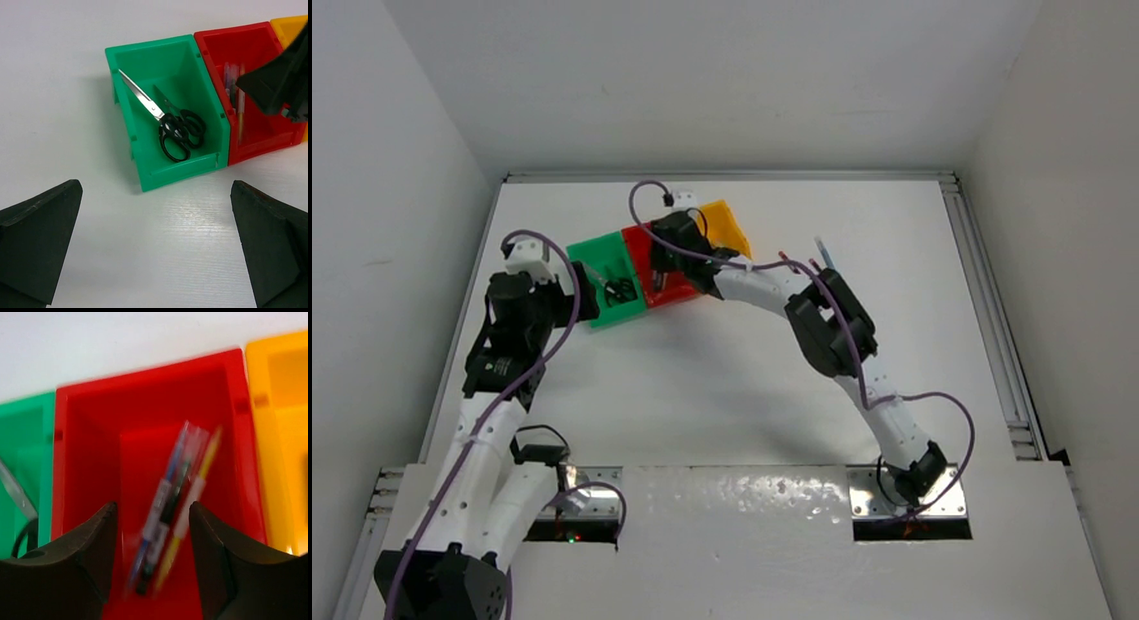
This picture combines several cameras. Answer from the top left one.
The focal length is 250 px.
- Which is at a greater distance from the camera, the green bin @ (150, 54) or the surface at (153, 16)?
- the surface at (153, 16)
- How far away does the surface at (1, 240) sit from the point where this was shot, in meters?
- 0.080m
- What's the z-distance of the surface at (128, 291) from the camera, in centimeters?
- 30.0cm
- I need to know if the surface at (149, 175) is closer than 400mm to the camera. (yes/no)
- yes
